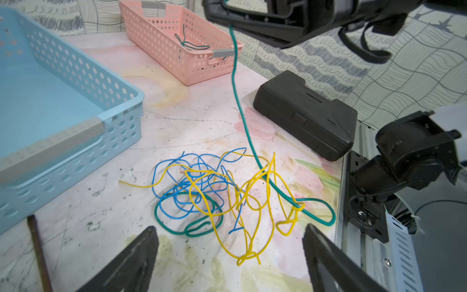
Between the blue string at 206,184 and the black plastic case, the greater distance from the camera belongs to the black plastic case.
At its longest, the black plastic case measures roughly 8.7 in.
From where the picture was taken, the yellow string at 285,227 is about 9.6 in away.
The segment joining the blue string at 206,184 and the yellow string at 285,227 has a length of 5.2 in.
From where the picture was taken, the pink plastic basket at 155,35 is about 15.4 in away.
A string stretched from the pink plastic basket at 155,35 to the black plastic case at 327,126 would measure 17.2 in.
